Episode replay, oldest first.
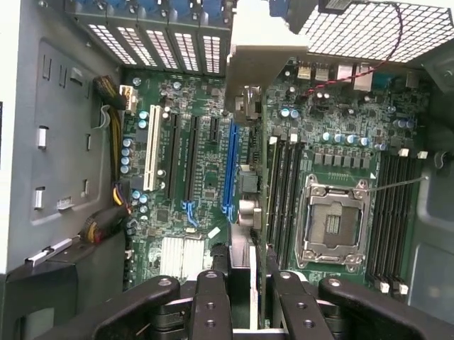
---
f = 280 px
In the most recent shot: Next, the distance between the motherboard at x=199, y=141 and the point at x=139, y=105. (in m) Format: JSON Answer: {"estimate_m": 0.072}
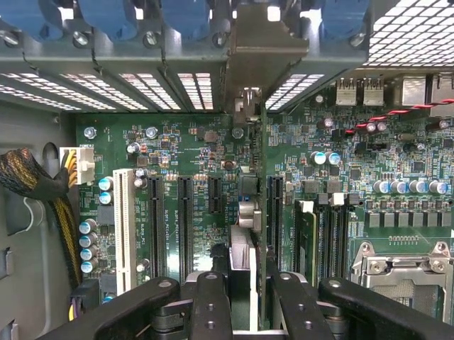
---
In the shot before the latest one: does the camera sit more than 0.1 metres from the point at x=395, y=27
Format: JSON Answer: {"estimate": true}
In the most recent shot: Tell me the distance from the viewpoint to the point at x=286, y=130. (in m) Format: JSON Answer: {"estimate_m": 0.193}
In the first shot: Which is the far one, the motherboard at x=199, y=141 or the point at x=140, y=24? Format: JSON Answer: {"estimate": "motherboard at x=199, y=141"}
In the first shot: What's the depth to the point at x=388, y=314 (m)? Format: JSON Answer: {"estimate_m": 0.083}
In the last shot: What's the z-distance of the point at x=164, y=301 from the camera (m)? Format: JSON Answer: {"estimate_m": 0.095}
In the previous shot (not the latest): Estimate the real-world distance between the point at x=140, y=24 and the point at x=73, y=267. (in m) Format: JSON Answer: {"estimate_m": 0.168}
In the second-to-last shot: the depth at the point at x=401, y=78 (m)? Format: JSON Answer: {"estimate_m": 0.283}
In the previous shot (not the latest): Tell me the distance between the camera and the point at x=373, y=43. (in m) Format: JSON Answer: {"estimate_m": 0.222}
